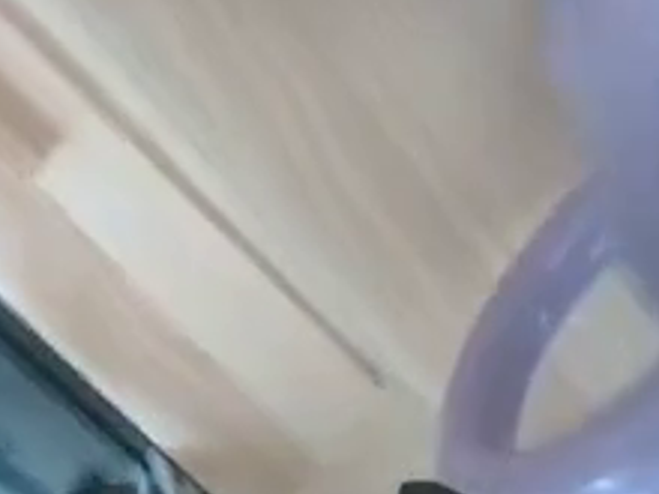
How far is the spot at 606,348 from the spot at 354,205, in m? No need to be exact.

0.11 m

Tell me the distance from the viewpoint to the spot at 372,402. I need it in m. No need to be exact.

0.40 m

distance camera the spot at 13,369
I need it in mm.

420 mm

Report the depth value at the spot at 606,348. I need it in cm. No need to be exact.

38 cm

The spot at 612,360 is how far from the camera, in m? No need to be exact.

0.38 m

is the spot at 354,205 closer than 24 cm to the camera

no

